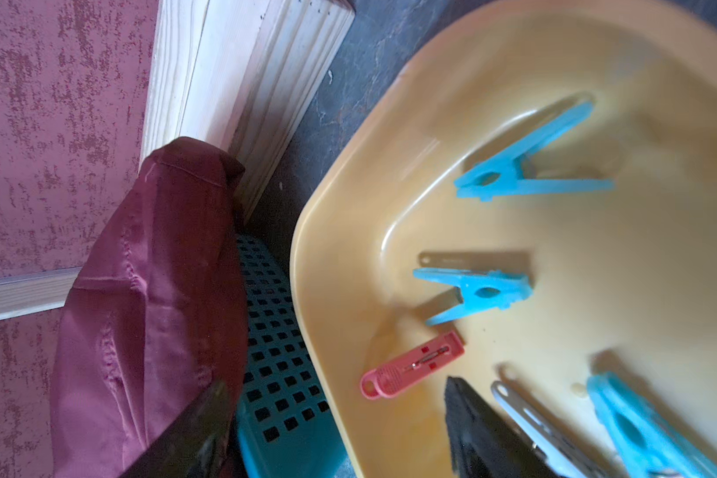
Input: Trimming the picture strip by strip from its bottom, does the red clip survive longer than the clothespin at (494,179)?
Output: No
Input: If your eyes travel up the frame, which of the red clip or the clothespin is the final one they meet?
Output: The clothespin
Input: From the camera's view, which way should the gripper move to get away from the clothespin: right or left?
Output: Left
Input: Suppose the planner mirrors the frame horizontally. Which side, left or right, holds the clothespin?
Output: Left
